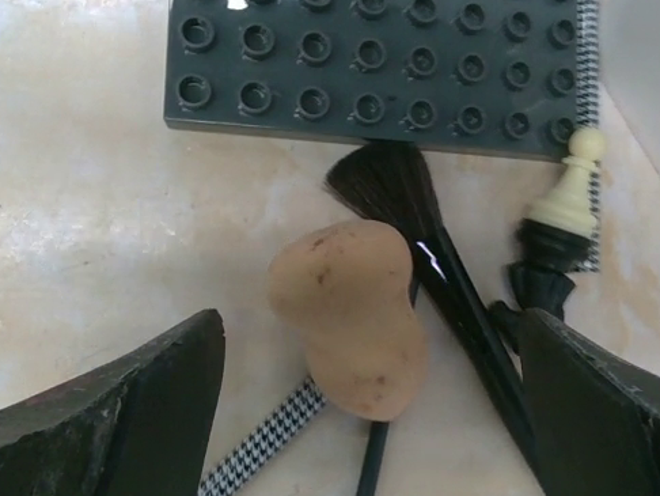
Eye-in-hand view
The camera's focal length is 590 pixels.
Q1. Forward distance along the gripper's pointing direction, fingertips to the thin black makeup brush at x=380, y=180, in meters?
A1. 0.045 m

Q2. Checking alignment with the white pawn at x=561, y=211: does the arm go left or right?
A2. right

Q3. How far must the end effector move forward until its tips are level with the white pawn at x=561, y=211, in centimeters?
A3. 4.2 cm

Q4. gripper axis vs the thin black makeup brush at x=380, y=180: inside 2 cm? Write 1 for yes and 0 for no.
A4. 1

